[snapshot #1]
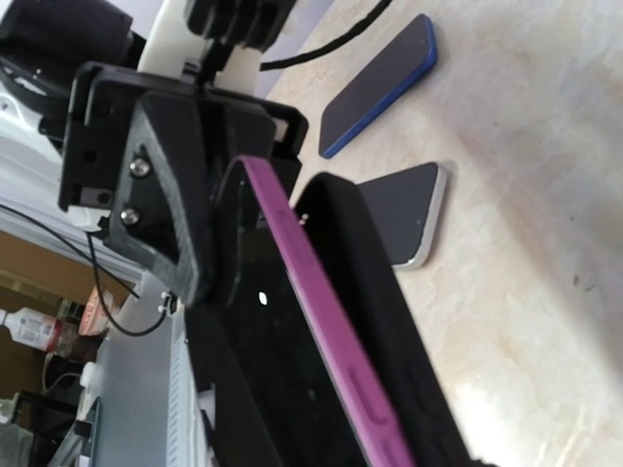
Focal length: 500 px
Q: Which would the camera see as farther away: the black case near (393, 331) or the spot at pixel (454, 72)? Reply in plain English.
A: Comparing the black case near (393, 331) with the spot at pixel (454, 72), the object at greater depth is the spot at pixel (454, 72).
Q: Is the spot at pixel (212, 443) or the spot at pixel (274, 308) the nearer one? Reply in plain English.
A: From the camera's viewpoint, the closer of the spot at pixel (212, 443) and the spot at pixel (274, 308) is the spot at pixel (274, 308).
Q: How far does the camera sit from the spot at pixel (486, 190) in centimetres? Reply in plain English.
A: The spot at pixel (486, 190) is at a depth of 27.0 cm.
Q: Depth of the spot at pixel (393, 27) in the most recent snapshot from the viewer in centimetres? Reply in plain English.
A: From the lens, the spot at pixel (393, 27) in the most recent snapshot is about 44.9 cm away.
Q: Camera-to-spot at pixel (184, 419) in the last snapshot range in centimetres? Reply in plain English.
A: Measured from the camera, the spot at pixel (184, 419) in the last snapshot is 48.7 cm away.
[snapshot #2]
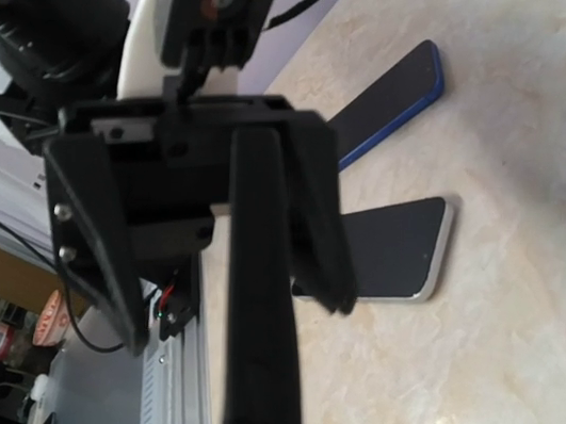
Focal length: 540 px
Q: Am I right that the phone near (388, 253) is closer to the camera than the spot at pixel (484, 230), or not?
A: no
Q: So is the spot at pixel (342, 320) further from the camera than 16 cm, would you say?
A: yes
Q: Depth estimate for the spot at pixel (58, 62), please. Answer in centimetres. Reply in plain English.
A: From where the picture was taken, the spot at pixel (58, 62) is about 24.5 cm away.
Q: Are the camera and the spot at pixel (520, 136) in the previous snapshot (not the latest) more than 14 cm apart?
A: yes
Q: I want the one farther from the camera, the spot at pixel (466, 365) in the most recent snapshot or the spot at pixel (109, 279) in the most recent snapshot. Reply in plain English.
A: Checking the spot at pixel (466, 365) in the most recent snapshot against the spot at pixel (109, 279) in the most recent snapshot, the farther from the camera turns out to be the spot at pixel (466, 365) in the most recent snapshot.
